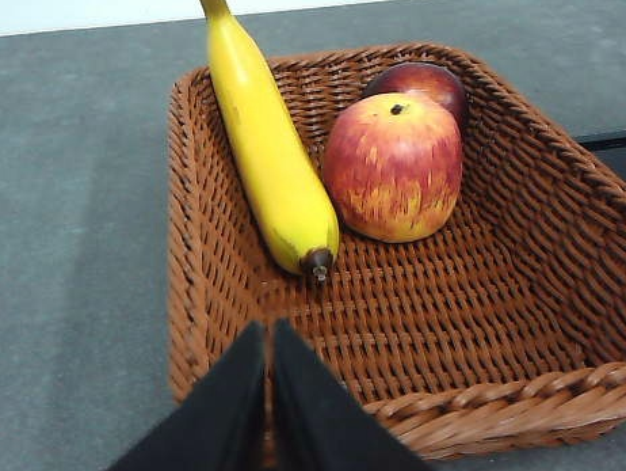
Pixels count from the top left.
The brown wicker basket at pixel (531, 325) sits 0.27 m from the camera.
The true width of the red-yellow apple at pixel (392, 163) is 0.07 m.
